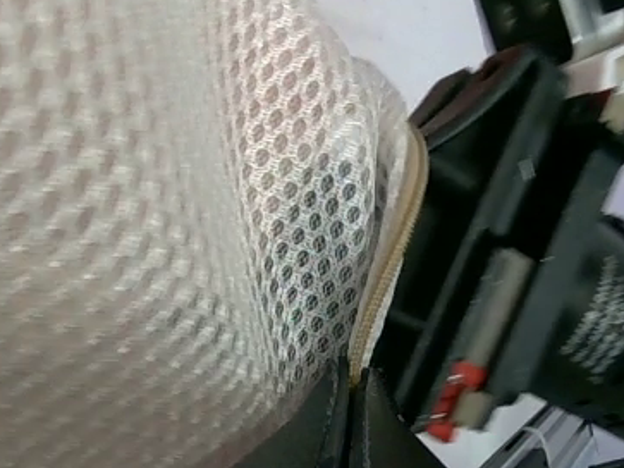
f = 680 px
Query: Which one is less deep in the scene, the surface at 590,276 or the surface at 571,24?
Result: The surface at 590,276
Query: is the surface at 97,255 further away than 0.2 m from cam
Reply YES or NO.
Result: NO
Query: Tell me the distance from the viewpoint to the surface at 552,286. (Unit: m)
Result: Approx. 0.157 m
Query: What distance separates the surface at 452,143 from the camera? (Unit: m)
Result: Approx. 0.167 m
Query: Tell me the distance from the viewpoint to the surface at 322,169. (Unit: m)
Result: Approx. 0.156 m
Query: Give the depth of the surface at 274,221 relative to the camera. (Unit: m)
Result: Approx. 0.151 m
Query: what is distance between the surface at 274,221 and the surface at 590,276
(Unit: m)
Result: Approx. 0.084 m
